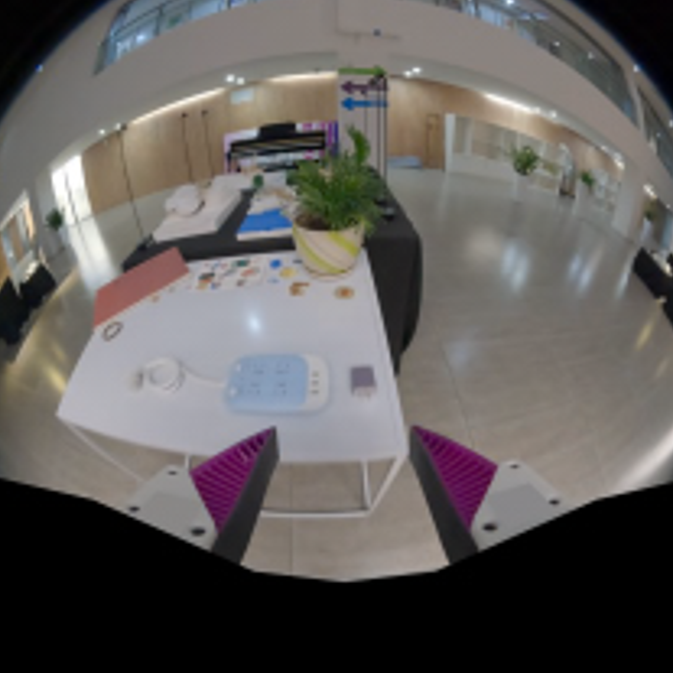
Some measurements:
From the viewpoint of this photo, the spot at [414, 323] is 1253 mm away.
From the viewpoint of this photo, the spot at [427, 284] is 2046 mm away.
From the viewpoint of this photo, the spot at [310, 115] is 3908 mm away.
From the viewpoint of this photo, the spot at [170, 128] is 3645 mm away.
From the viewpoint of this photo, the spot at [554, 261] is 2361 mm away.
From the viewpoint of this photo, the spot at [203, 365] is 531 mm away.
